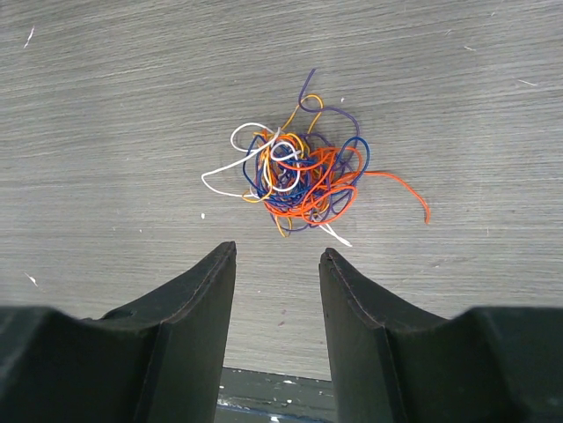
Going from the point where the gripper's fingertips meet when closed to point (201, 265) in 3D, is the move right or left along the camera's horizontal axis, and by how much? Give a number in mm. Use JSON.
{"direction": "left", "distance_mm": 24}

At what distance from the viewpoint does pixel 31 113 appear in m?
0.359

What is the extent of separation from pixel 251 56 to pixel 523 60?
201 millimetres

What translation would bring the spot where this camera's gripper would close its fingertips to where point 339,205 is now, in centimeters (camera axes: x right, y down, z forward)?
(5.3, -2.3, 15.7)

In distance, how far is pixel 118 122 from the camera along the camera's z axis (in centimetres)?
33.6

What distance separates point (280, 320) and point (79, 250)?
251 millimetres

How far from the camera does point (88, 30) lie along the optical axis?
313 mm

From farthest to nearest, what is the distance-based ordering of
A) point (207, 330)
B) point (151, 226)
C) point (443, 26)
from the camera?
point (151, 226) → point (443, 26) → point (207, 330)

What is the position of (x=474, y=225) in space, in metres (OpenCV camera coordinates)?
(0.158, 0.011, 0.282)

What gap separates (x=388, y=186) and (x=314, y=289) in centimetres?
12.4

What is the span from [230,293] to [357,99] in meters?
0.201

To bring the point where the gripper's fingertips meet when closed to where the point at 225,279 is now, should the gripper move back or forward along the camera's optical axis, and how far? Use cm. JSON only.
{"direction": "back", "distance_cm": 2.7}

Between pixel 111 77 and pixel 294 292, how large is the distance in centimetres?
27.1

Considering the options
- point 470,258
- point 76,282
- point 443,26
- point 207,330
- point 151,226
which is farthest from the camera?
point 76,282

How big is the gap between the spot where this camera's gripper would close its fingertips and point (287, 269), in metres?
0.195

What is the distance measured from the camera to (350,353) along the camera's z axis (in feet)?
0.269

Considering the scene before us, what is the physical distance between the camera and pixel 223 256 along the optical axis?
125 mm

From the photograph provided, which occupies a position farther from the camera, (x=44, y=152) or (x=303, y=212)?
(x=44, y=152)

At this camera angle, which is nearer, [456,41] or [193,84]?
[456,41]

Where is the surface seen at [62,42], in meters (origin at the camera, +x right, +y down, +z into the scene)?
(-0.209, -0.160, 0.323)

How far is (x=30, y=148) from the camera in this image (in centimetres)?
37.4

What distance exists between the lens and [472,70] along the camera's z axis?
0.812ft

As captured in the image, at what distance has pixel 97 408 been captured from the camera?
46 mm

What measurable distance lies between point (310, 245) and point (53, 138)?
0.293 meters

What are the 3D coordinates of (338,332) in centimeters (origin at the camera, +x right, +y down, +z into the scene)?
(1.6, 3.5, 9.8)

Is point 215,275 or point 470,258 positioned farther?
point 470,258

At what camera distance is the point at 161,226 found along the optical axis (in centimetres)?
36.2
